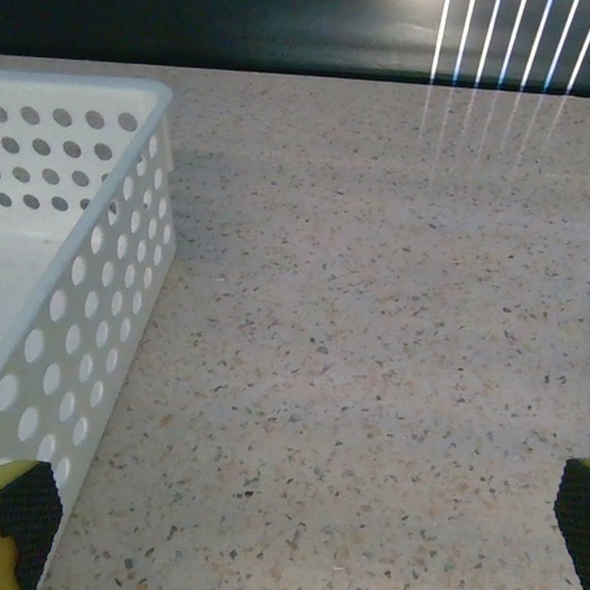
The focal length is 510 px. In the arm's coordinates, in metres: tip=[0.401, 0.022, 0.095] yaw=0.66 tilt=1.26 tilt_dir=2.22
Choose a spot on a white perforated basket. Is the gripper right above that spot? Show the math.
White perforated basket: pixel (76, 306)
Going straight down, the gripper lands: below the picture
Offset right in the picture ≈ -0.066 m
Offset up in the picture ≈ 0.064 m
Picture right, in the arm's axes = (cos(yaw), sin(yaw)) = (cos(0.66), sin(0.66)) = (0.790, 0.613)
Picture up, in the arm's axes = (-sin(yaw), cos(yaw)) = (-0.613, 0.790)
Move = offset right × picture right + offset up × picture up = -0.066 × (0.790, 0.613) + 0.064 × (-0.613, 0.790) = (-0.091, 0.010) m
Goal = tip + move = (0.401, 0.022) + (-0.091, 0.010) = (0.310, 0.032) m
Length of the move = √((-0.091)² + 0.010²) = 0.092 m
Lined up (within 0.02 m)? 0.092 ≥ 0.02, so no
